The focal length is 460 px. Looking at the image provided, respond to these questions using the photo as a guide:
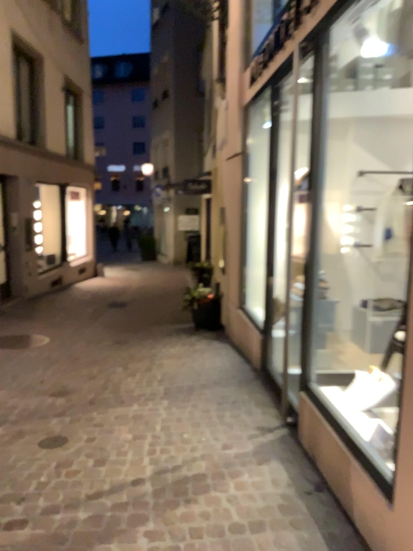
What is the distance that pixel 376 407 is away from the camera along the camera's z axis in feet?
9.08

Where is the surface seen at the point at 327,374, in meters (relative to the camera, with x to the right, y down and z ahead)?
(1.09, 0.94, 4.13)

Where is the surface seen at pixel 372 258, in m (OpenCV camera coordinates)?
(1.74, -0.12, 4.82)

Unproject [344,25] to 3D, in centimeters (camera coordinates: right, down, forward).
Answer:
(75, -132, 250)

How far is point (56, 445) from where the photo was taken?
2867 millimetres

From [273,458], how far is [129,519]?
93 cm

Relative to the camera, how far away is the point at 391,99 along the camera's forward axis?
4402mm

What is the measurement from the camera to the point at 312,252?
2809 mm

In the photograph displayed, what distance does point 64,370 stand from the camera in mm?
4406

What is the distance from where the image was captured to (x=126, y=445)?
2.86 m

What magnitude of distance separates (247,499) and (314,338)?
1129mm

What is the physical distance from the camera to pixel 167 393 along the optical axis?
3.70 metres

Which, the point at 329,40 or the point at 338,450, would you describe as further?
the point at 329,40

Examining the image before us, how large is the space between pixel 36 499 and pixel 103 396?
139cm

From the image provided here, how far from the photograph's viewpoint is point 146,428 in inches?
121

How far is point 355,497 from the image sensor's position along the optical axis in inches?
82.3

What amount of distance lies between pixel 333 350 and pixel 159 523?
3133 mm

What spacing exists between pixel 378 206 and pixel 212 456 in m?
3.17

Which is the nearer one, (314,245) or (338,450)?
(338,450)

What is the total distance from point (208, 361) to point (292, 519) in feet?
8.08
